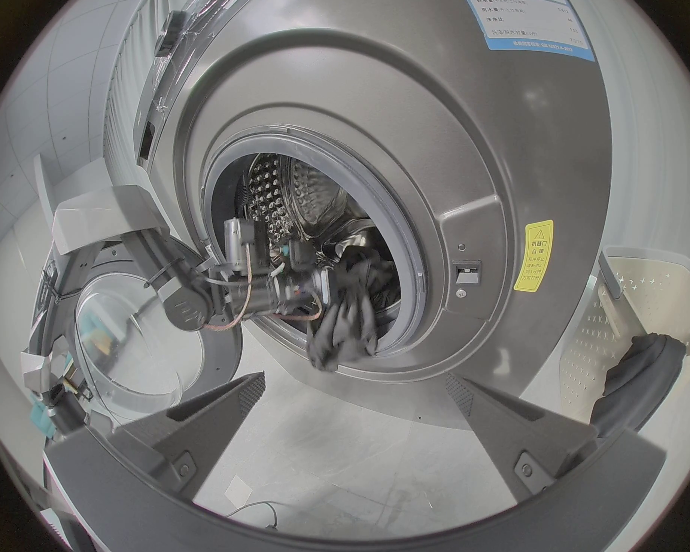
please estimate depth for the spot at pixel (201, 248)

12.6 inches

Tell me the distance from the viewpoint to the spot at pixel (208, 348).

13.3 inches

Farther one, the spot at pixel (401, 109) or the spot at pixel (253, 445)?

the spot at pixel (253, 445)

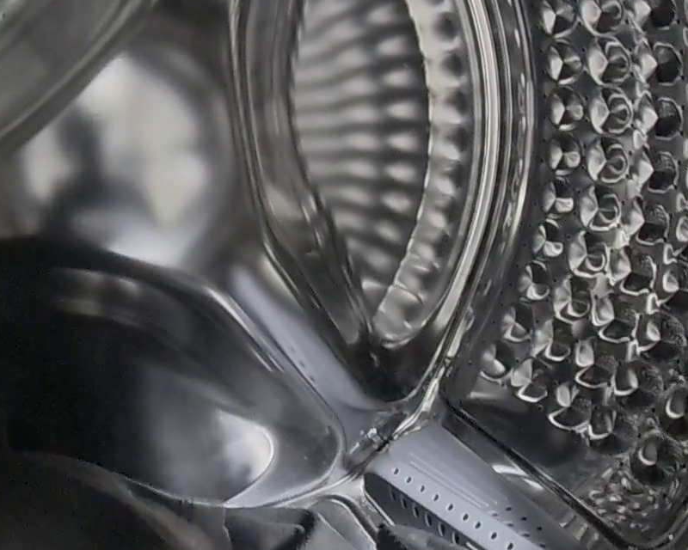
please estimate depth for the spot at pixel (292, 158)

7.7 inches

Tell me the distance from the viewpoint to the spot at pixel (414, 325).

12.2 inches

Farther one, the spot at pixel (161, 413) or the spot at pixel (38, 278)?

the spot at pixel (161, 413)

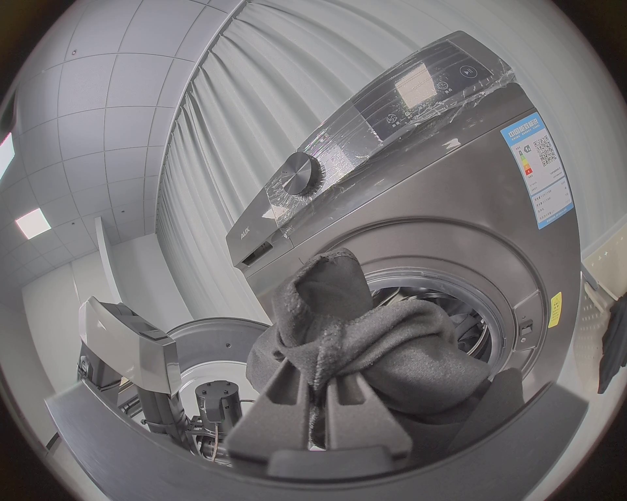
please estimate depth for the spot at pixel (224, 266)

57.9 inches

Tell me the distance from the viewpoint to the spot at pixel (214, 192).

48.6 inches

Farther one, the spot at pixel (297, 220) or the spot at pixel (234, 237)?

the spot at pixel (234, 237)

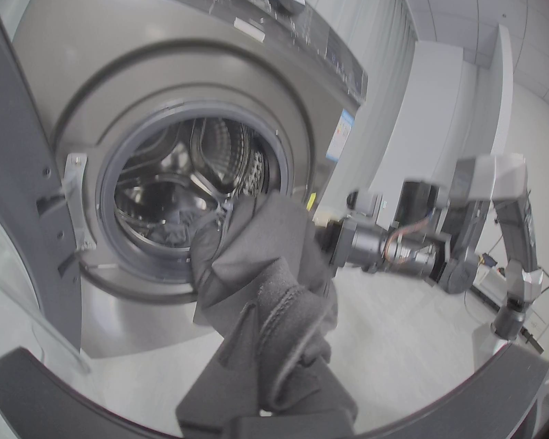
please estimate depth for the spot at pixel (115, 120)

5.2 inches

Tell me the distance from the viewpoint to the spot at pixel (229, 108).

7.9 inches

Farther one, the spot at pixel (420, 238) or the spot at pixel (213, 337)?

the spot at pixel (213, 337)

